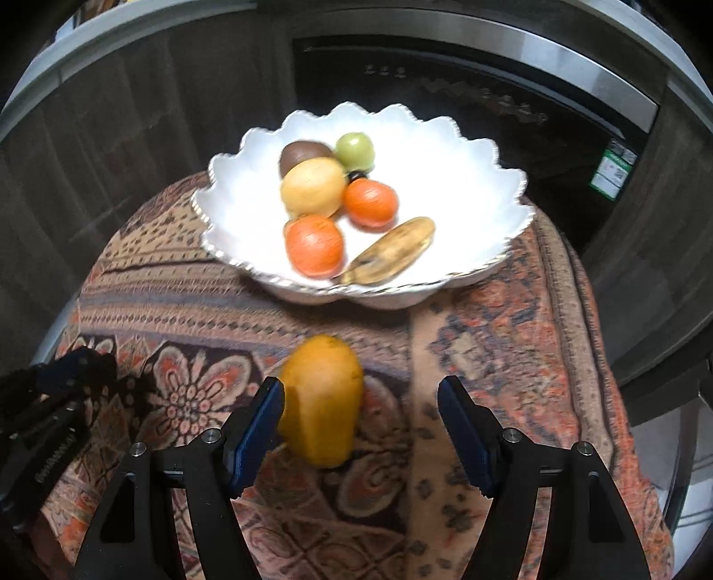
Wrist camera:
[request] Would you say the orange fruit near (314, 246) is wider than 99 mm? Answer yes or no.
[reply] No.
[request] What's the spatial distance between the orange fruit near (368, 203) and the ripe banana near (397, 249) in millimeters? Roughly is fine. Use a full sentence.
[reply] A string stretched from the orange fruit near (368, 203) to the ripe banana near (397, 249) would measure 53 mm.
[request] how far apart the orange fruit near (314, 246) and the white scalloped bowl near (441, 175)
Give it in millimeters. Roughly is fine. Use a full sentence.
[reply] A straight line from the orange fruit near (314, 246) to the white scalloped bowl near (441, 175) would be 175 mm long.
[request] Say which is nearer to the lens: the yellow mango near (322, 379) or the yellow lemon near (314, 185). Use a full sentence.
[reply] Of the yellow mango near (322, 379) and the yellow lemon near (314, 185), the lower depth value goes to the yellow mango.
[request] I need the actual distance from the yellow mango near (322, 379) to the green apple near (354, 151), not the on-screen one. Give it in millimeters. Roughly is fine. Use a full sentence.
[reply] A straight line from the yellow mango near (322, 379) to the green apple near (354, 151) would be 240 mm long.
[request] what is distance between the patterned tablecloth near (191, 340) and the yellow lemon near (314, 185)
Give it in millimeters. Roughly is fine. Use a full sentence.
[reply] Measured in 3D, the distance from the patterned tablecloth near (191, 340) to the yellow lemon near (314, 185) is 156 mm.
